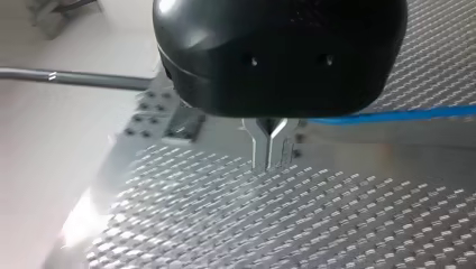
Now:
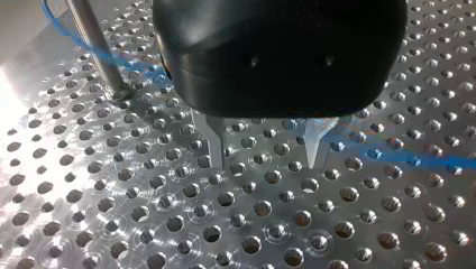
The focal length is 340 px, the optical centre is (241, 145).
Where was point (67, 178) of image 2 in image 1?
out of view
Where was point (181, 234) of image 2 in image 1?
out of view
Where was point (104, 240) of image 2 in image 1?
out of view
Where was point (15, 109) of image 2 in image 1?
out of view
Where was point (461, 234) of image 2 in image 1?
out of view
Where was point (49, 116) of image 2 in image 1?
out of view
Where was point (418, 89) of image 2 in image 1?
out of view
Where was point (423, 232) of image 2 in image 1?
out of view
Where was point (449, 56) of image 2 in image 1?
out of view
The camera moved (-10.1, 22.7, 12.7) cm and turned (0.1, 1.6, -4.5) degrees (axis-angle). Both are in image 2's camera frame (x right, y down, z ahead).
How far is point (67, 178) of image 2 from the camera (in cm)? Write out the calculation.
Same point in image 1: out of view, so can't triangulate
Estimated depth: about 19.6 cm
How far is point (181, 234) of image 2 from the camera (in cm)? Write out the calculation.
Same point in image 1: out of view, so can't triangulate
Estimated depth: about 16.9 cm
